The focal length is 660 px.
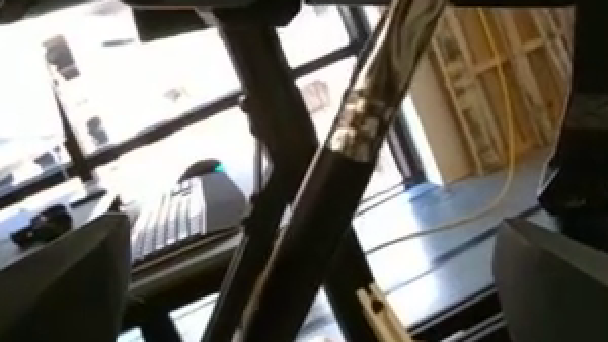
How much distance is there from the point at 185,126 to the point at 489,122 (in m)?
1.612

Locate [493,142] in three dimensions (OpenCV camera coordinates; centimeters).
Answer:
(99.9, -15.7, 358.8)

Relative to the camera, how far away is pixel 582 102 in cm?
61.9

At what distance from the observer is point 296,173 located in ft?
1.669

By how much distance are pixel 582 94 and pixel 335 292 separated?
0.292 m

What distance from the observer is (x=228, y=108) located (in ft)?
10.274

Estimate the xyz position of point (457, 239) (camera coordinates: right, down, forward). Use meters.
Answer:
(0.665, 0.299, 2.982)

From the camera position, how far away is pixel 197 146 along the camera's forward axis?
3139 mm

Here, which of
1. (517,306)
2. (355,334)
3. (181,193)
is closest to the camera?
(517,306)

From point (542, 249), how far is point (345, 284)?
466mm

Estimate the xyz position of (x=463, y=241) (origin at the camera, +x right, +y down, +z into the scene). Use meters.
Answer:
(0.682, 0.303, 2.943)

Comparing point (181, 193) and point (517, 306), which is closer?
point (517, 306)

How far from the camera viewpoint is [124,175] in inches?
122.43

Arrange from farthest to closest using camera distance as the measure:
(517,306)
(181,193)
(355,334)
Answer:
(181,193) > (355,334) > (517,306)

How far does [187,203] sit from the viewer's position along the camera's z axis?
1189 millimetres

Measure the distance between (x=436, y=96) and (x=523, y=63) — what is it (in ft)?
1.581

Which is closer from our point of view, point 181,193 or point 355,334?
point 355,334

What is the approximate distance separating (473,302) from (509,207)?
8.337 feet

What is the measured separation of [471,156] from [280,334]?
361.4 cm

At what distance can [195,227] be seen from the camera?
102.5 cm

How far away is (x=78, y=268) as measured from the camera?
82 mm

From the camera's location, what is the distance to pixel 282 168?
19.92 inches
